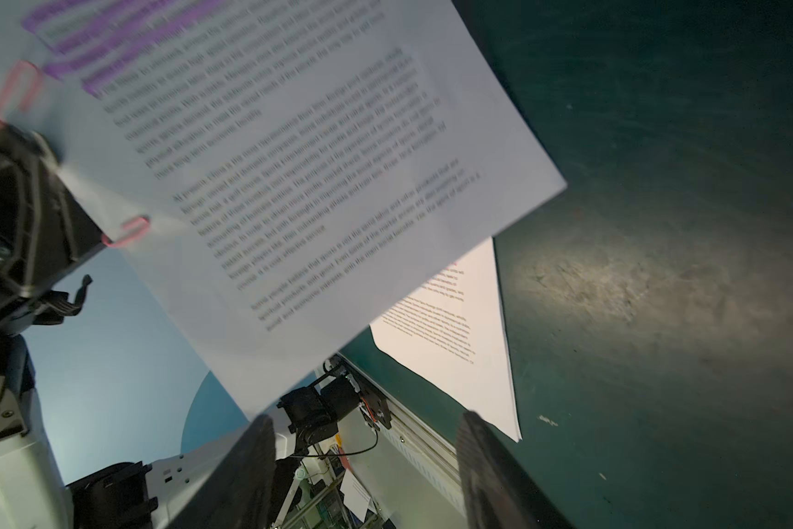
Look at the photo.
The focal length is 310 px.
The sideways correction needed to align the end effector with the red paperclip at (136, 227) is 11.1 cm left.
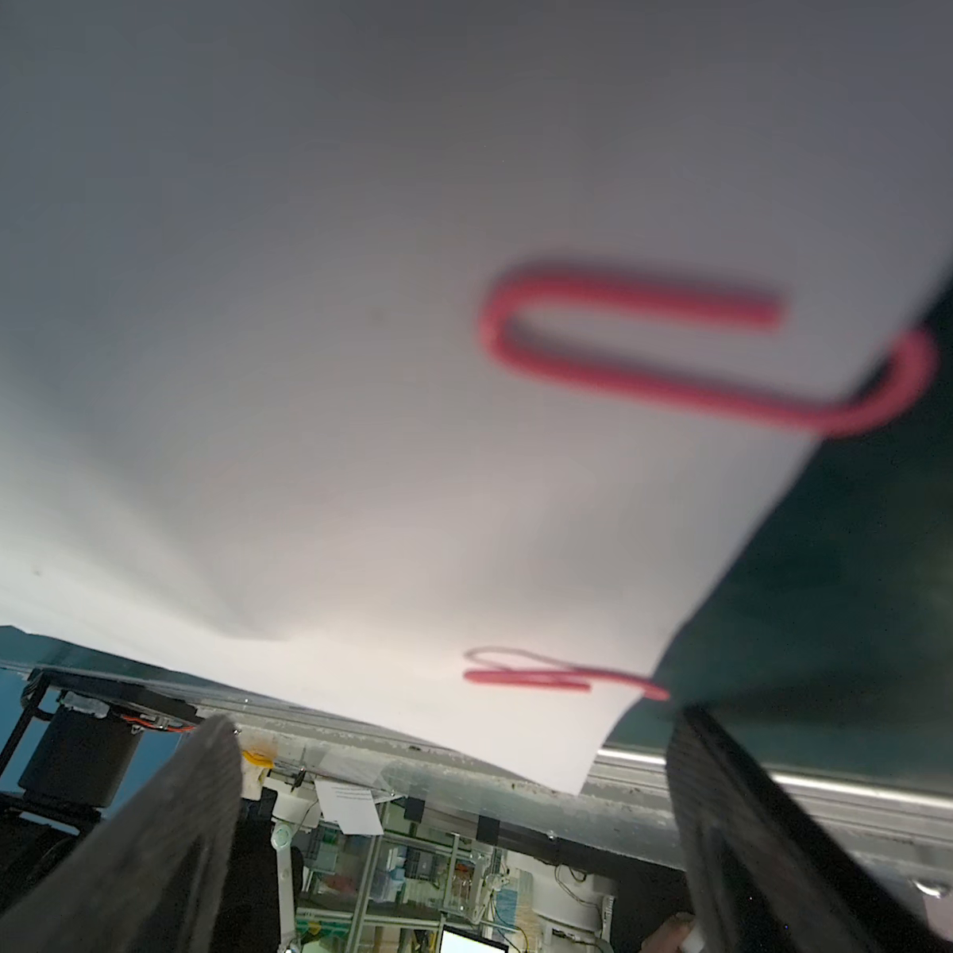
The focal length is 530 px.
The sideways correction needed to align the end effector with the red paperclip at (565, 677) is 2.0 cm right.
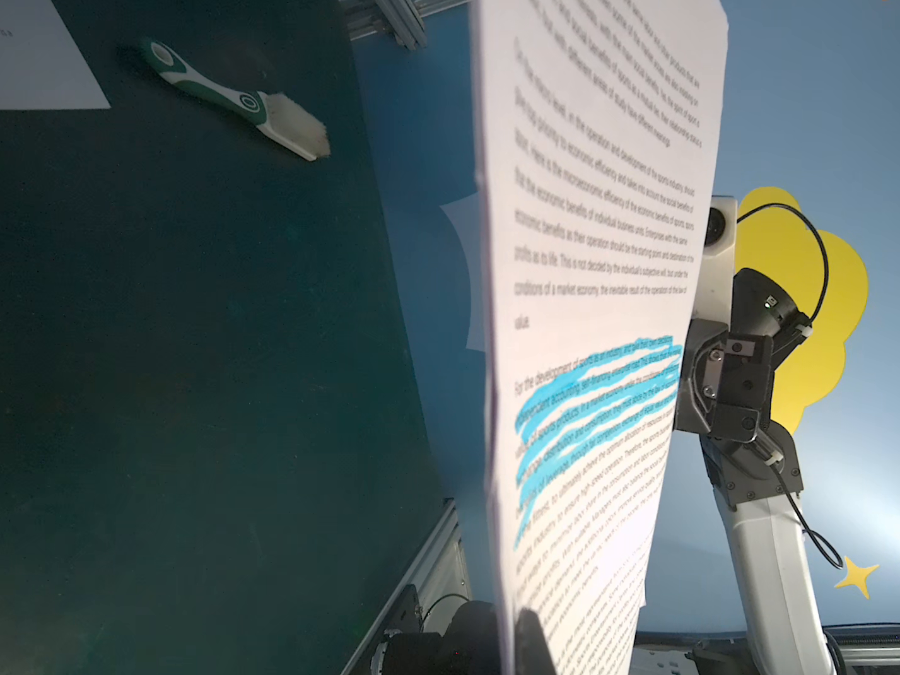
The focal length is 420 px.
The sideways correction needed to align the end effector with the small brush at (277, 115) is 20.9 cm left.
